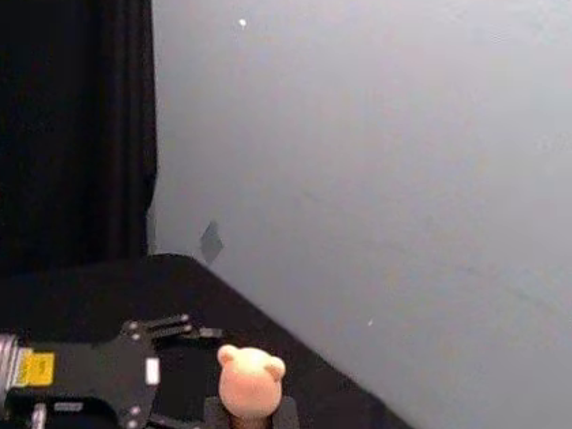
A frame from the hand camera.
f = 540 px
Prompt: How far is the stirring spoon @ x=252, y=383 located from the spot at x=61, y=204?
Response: 87.7 cm.

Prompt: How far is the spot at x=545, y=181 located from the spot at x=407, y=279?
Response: 16.3 cm.

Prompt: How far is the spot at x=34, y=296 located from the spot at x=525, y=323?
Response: 59.5 cm.

